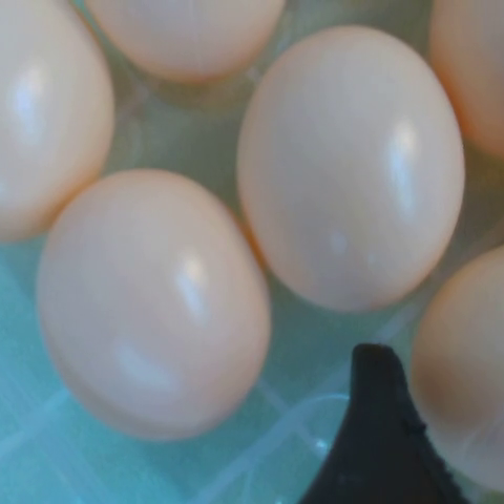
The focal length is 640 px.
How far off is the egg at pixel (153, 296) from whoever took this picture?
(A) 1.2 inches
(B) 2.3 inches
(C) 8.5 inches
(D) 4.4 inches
D
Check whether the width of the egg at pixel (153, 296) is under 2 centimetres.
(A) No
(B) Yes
A
